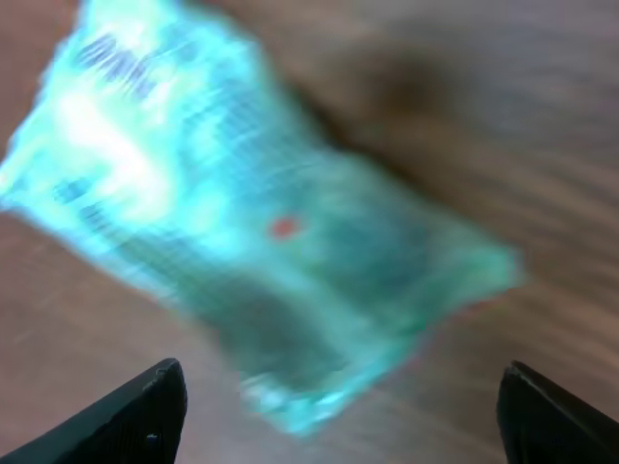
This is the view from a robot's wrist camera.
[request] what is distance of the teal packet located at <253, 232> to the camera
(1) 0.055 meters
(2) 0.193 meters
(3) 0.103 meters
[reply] (3) 0.103 meters
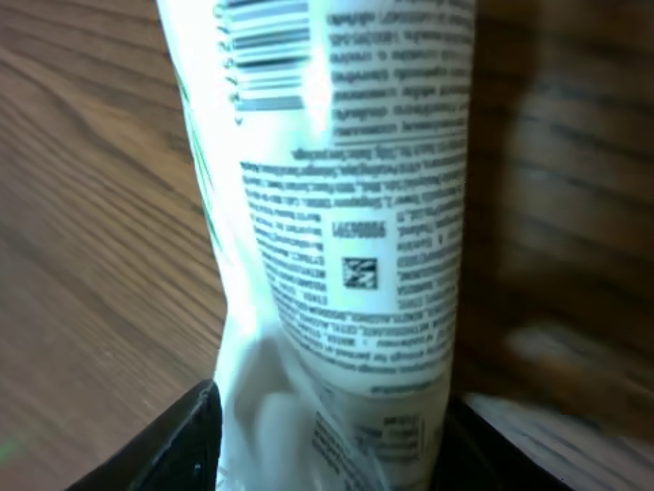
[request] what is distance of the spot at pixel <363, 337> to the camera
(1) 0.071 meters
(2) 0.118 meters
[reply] (1) 0.071 meters
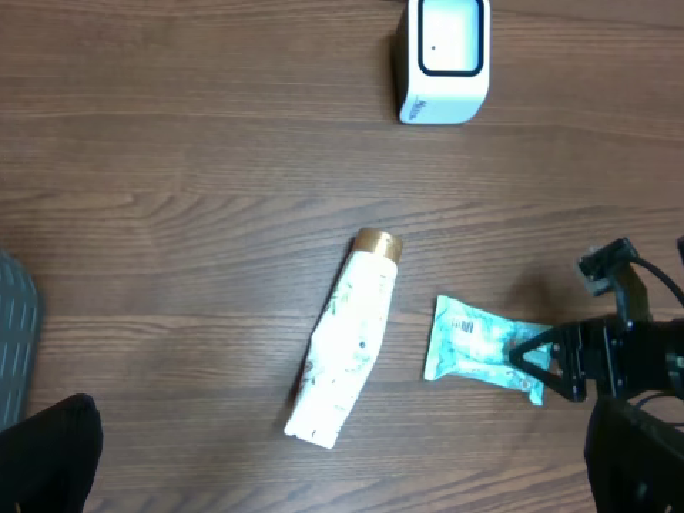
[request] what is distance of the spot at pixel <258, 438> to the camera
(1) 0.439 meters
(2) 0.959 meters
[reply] (1) 0.439 meters
